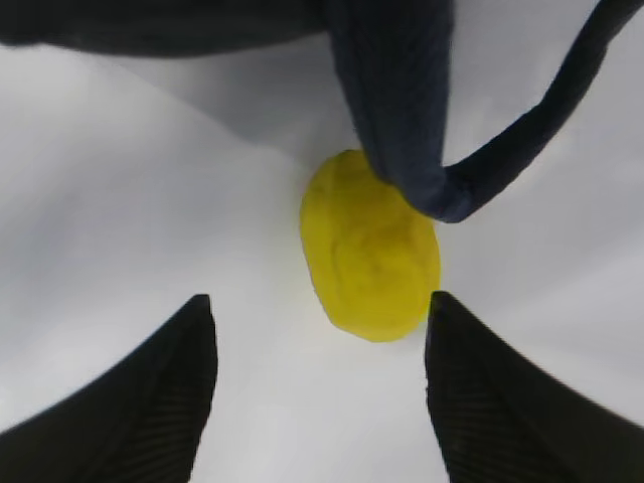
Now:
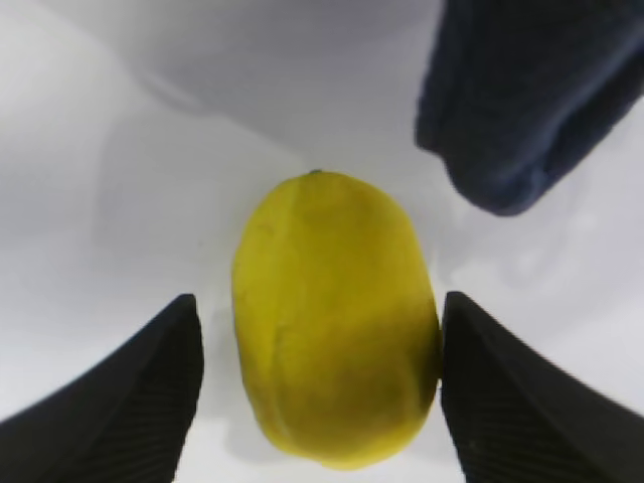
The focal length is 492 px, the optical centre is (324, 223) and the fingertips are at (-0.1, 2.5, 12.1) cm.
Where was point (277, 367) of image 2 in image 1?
[334, 267]
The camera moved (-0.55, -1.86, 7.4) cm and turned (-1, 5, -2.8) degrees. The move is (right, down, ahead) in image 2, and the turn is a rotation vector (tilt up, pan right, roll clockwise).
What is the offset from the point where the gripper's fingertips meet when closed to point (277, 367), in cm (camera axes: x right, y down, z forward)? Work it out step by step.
Match in image 1: (334, 267)
Lens distortion: small
Corrected for the turn = (334, 267) rotated by (1, -5, 2.8) degrees = (289, 258)
Parallax in y = 258 - 367 = -109 px
Pixels from centre = 258 - 223 = 35 px
Depth = (focal length * move down - pixels from centre * move ahead) / parallax = (492 * (-1.86) - 35 * 7.4) / (-109) = (-915.12 - 259) / (-109) = -1174.12 / (-109) = 10.8 cm
Right of the camera = (x - centre x) * depth / focal length = (277 - 324) * 10.8 / 492 = -1.0 cm
Down from the camera = (y - centre y) * depth / focal length = (367 - 223) * 10.8 / 492 = 3.2 cm
From the fingertips = (right, down, depth) - fingertips = (-1.0, 3.2, 10.8) - (-0.1, 2.5, 12.1) = (-0.9, 0.7, -1.3) cm
Between the fingers? yes
